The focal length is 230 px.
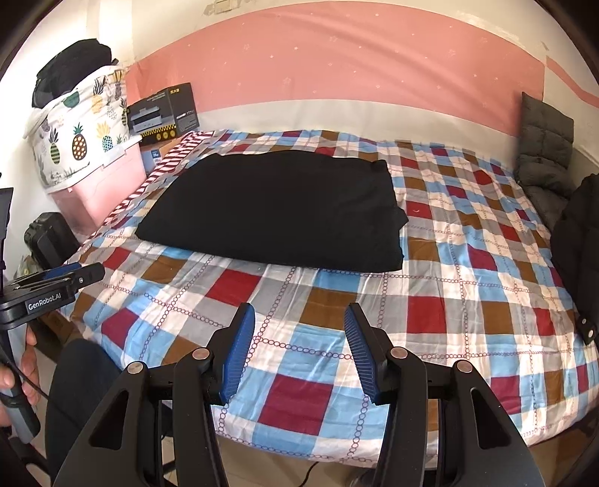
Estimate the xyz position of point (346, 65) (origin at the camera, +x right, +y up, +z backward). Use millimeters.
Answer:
(185, 711, -654)

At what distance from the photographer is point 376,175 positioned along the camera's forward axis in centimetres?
45.3

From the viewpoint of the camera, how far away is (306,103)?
2.646ft

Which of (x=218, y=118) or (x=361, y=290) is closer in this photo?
(x=361, y=290)

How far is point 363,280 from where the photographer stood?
367 mm

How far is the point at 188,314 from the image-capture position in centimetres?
32.0

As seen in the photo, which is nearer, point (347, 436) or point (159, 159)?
point (347, 436)

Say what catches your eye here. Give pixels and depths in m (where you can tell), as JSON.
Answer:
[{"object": "sheet", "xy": [449, 300], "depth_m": 0.323}, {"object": "dark jacket", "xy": [577, 255]}]

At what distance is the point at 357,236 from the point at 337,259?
2.19 inches

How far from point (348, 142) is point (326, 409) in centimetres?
83.7

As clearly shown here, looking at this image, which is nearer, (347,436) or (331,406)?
(347,436)

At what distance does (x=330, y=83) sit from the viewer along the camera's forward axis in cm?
72.2

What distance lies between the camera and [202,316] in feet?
1.046

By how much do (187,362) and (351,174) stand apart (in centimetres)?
46.6

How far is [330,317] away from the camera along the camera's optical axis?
31.9 cm

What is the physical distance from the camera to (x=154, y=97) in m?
0.725

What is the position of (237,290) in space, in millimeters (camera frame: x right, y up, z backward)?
(-96, -62, -358)

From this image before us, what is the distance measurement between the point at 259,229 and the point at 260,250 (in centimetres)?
4.8
